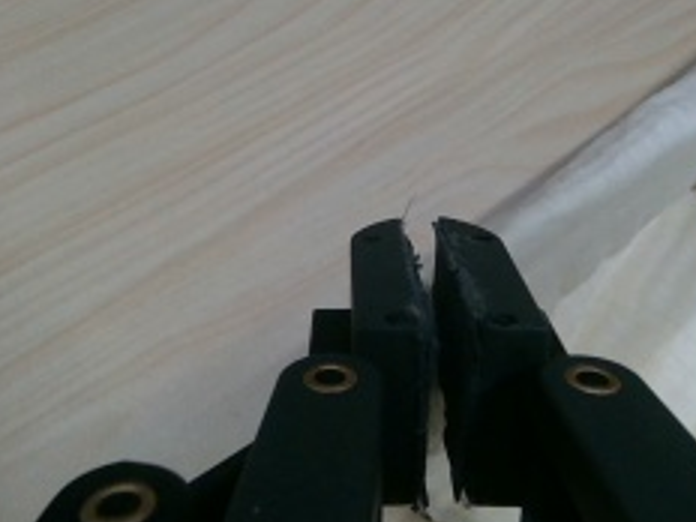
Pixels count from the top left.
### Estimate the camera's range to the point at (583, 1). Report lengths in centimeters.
Roughly 24.7 centimeters

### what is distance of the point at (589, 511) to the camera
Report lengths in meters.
Roughly 0.060 meters

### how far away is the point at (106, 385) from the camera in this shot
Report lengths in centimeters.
Roughly 17.1 centimeters

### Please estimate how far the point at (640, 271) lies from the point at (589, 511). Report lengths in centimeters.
Roughly 14.0 centimeters

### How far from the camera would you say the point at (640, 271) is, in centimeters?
Roughly 18.3 centimeters

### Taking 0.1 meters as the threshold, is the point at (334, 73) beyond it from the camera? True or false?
True

